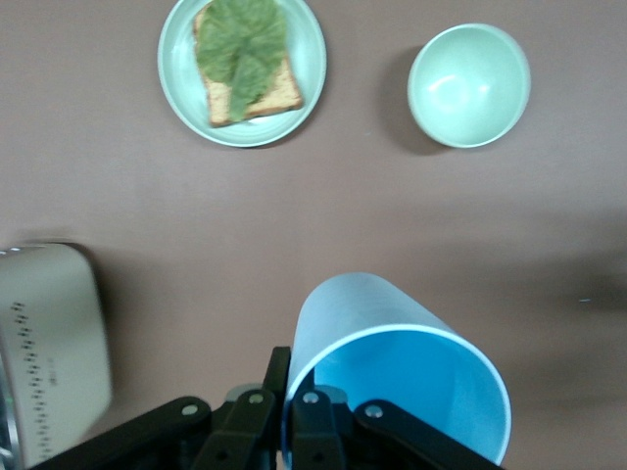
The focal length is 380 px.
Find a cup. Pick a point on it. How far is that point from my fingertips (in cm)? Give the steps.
Where the fingertips would meet: at (292, 382), depth ≈ 16.4 cm
Cup: at (370, 343), depth ≈ 20.4 cm
Ahead = object depth - fingertip depth = 20.4 - 16.4 = 4.0 cm
Right of the fingertips ≈ 3.9 cm
Down from the fingertips ≈ -0.6 cm
Distance = √(ahead² + right² + down²) = √(4.0² + 3.9² + (-0.6)²) = 5.6 cm
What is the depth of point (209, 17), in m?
0.445
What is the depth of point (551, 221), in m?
0.507
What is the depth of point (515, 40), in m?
0.474
